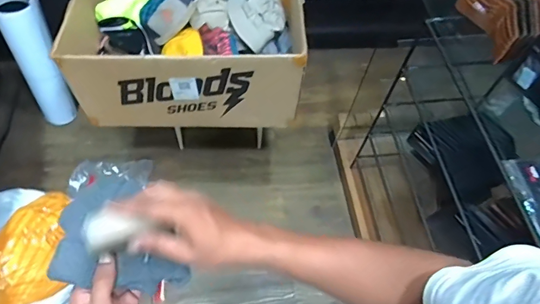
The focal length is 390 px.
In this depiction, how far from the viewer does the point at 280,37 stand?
51.55 inches

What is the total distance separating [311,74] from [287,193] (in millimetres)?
638

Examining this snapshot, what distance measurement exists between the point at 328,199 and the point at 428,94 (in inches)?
23.64

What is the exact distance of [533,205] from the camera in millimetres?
759

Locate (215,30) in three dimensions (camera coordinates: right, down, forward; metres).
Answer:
(-0.176, -0.385, 1.215)

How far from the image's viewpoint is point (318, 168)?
5.977ft

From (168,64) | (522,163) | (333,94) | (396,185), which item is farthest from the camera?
(333,94)

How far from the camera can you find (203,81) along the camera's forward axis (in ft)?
3.664

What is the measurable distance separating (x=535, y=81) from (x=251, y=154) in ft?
3.766

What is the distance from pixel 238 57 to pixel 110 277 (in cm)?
74.2

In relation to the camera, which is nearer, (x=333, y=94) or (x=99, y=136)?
(x=99, y=136)

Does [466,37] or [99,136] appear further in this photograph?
[99,136]

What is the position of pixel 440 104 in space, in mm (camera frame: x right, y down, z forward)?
(597, -173, 1439)

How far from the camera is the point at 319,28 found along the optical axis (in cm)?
203.6

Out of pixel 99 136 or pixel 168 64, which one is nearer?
pixel 168 64

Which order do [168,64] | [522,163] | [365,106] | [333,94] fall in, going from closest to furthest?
[522,163], [168,64], [365,106], [333,94]

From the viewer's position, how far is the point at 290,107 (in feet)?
3.911

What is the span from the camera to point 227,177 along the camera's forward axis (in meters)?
1.798

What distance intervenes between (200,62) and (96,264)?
0.731 metres

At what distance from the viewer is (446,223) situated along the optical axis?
3.640 feet

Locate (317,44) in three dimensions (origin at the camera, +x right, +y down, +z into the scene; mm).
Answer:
(252, -585, 2136)

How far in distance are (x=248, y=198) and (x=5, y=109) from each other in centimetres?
117.8

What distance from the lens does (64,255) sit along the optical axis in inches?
16.12
